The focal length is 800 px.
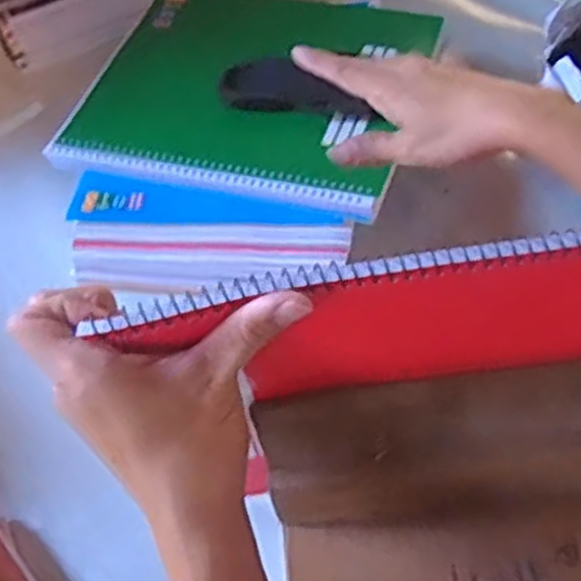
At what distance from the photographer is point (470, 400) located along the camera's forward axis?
0.406 meters

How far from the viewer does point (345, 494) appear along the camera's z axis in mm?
441

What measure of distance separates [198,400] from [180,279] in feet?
0.875

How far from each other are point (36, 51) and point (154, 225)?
0.922 ft

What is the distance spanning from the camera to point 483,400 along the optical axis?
0.405 m

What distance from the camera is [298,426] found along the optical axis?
0.408 meters

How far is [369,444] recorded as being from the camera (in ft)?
1.393

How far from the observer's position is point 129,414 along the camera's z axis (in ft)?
1.024

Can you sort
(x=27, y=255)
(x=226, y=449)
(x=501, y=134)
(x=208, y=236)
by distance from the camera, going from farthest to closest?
(x=27, y=255), (x=208, y=236), (x=501, y=134), (x=226, y=449)

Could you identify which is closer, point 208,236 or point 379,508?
point 379,508

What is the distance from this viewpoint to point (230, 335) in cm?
31.4

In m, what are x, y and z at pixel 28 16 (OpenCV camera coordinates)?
(-0.233, -0.248, 0.733)

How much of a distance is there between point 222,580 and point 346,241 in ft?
0.917

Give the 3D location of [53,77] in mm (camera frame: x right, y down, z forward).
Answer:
(-219, -200, 761)

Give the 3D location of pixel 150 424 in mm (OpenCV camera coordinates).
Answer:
(-53, 51, 313)

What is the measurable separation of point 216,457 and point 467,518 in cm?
19.1

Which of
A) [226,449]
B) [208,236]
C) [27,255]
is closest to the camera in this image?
[226,449]

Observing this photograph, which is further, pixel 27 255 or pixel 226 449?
pixel 27 255

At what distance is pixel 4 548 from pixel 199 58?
1.259 feet

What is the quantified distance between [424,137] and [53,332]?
0.235 metres

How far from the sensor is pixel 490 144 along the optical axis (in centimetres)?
42.5

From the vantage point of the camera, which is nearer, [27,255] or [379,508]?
[379,508]

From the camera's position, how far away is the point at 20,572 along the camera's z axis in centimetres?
48.0
